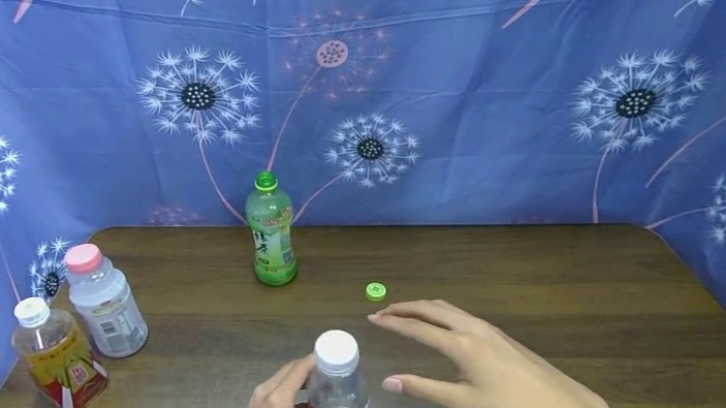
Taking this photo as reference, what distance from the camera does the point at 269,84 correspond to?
63.8cm

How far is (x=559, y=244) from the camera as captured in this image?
857mm

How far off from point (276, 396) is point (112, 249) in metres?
0.49

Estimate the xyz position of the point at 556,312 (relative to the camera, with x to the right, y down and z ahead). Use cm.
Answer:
(27.1, 16.9, 73.2)

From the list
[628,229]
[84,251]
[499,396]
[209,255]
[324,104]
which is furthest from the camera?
[628,229]

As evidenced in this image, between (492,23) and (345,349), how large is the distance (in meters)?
0.46

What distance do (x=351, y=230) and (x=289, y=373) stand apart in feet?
1.39

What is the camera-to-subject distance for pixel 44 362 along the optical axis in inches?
18.78

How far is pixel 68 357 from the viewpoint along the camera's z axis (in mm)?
498

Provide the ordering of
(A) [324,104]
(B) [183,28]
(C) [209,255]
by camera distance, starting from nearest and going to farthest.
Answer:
(B) [183,28] < (A) [324,104] < (C) [209,255]

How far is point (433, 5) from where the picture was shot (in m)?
0.59

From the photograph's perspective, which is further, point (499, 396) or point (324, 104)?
point (324, 104)

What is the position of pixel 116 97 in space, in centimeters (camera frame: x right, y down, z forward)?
(-34.8, -16.7, 63.3)

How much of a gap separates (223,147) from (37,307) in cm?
35.9

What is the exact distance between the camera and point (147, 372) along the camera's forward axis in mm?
604

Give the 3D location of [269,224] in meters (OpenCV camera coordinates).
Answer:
(-0.128, 0.032, 0.649)

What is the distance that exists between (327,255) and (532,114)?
0.39 m

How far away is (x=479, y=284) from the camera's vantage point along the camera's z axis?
2.517ft

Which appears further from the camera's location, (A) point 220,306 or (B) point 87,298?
(A) point 220,306

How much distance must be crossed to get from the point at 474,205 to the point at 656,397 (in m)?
0.36

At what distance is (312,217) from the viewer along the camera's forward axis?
2.688 feet

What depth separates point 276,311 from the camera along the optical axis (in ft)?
2.25

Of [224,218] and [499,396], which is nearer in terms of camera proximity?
[499,396]
